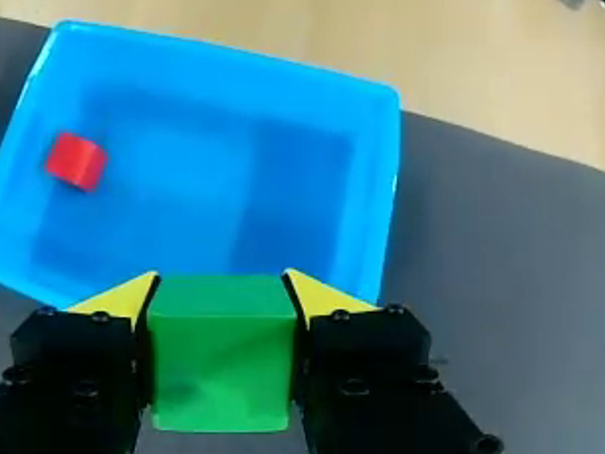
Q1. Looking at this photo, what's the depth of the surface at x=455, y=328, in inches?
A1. Approx. 11.8 inches.

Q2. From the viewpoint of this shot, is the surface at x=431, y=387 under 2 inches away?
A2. No.

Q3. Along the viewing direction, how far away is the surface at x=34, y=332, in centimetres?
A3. Approx. 7.6 centimetres.

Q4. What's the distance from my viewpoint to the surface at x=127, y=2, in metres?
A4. Approx. 1.046 metres.

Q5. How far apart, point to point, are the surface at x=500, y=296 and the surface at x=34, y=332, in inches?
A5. Approx. 12.5 inches.

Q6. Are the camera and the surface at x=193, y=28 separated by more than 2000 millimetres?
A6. No.

